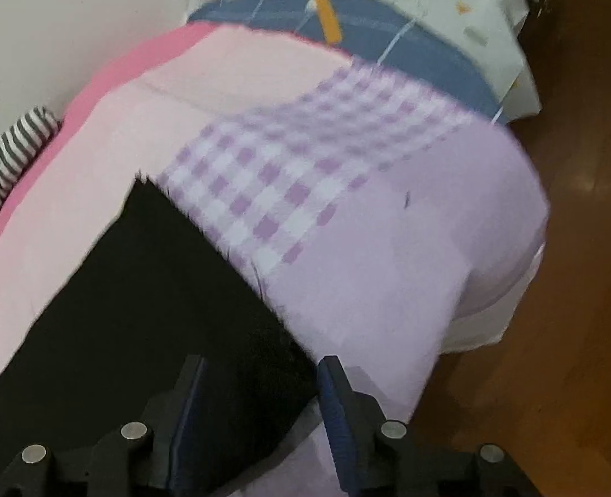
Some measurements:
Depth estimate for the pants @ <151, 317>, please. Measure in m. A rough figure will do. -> Its depth is about 0.17 meters.
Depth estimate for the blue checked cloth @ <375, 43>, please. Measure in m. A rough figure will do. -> Its depth is about 0.31 meters.
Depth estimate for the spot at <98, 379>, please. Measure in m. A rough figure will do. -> Its depth is about 0.17 meters.
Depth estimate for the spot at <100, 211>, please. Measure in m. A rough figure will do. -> Its depth is about 0.25 meters.
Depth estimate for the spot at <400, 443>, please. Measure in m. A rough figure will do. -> Its depth is about 0.07 meters.
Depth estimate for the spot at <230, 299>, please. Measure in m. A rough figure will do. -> Its depth is about 0.16 meters.
